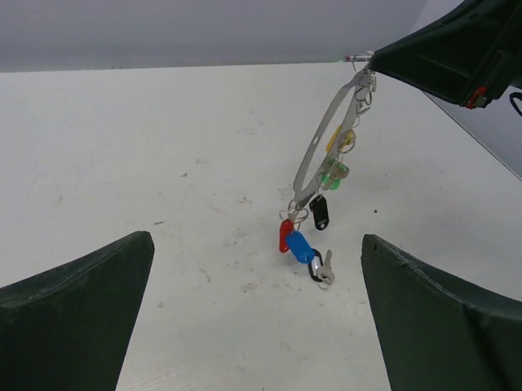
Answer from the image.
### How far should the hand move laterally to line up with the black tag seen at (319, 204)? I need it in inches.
2.5 right

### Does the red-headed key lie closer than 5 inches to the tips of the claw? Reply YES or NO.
NO.

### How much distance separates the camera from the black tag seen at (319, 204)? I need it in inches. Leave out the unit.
16.4

